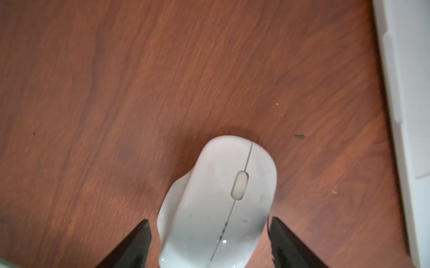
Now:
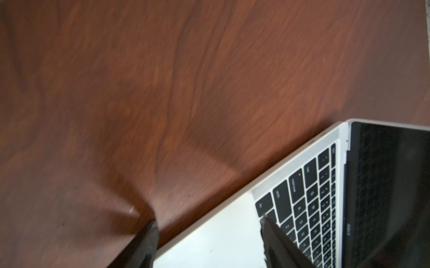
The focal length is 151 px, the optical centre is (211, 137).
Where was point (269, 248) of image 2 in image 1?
on the gripper
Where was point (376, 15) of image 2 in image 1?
out of view
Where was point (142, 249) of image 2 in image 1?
on the gripper
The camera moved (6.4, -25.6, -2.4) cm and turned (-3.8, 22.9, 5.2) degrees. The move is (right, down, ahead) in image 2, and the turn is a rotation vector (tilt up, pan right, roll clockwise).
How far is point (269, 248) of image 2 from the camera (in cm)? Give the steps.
Match in image 1: it moves with the camera, so can't triangulate
Estimated depth ≈ 8.4 cm
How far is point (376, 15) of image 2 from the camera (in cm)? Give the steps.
Match in image 1: out of view, so can't triangulate
Estimated depth ≈ 14.4 cm
